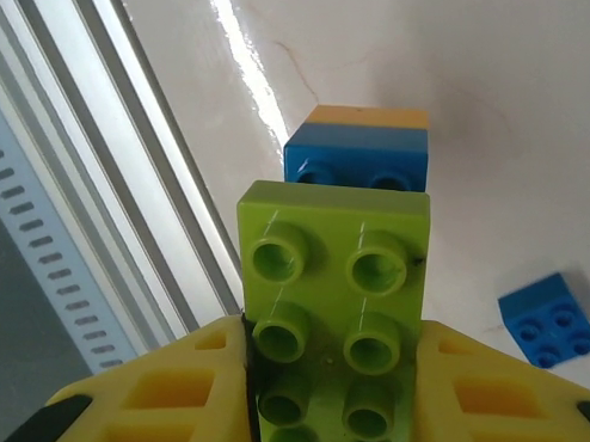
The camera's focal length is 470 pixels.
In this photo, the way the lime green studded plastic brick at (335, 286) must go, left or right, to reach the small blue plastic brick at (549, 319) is right.
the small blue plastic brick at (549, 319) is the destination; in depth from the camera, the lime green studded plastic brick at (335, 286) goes farther
